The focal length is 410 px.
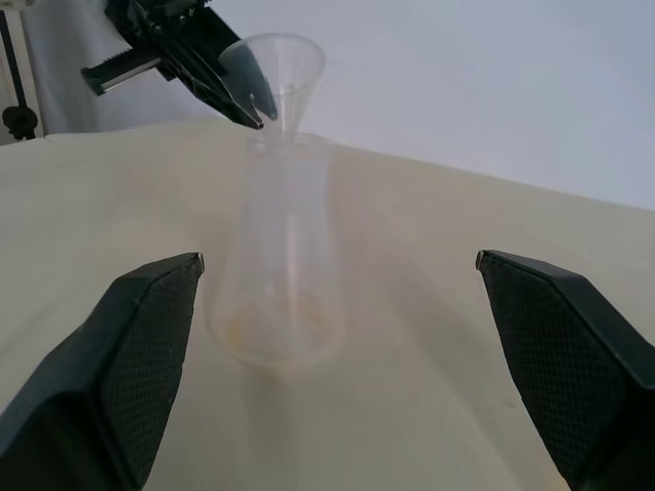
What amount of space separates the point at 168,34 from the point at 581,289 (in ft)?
0.687

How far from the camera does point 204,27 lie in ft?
0.669

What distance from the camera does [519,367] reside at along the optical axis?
81 millimetres

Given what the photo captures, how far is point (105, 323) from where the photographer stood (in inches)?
2.47

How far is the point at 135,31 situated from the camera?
21.9 cm

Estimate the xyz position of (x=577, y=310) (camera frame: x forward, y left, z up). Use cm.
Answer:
(6.6, -4.2, -1.1)

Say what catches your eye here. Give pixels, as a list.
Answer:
- funnel [279, 73]

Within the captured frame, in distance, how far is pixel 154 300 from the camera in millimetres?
71

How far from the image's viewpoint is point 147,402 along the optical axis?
0.069 m

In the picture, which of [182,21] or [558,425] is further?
[182,21]

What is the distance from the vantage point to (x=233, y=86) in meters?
0.199

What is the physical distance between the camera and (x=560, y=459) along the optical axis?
69mm

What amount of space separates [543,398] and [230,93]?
186 mm

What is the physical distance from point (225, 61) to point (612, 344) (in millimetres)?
197

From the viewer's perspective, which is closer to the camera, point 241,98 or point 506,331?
point 506,331

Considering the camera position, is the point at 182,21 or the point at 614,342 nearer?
the point at 614,342

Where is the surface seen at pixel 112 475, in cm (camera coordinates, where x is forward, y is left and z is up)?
(6.1, 3.2, -3.5)
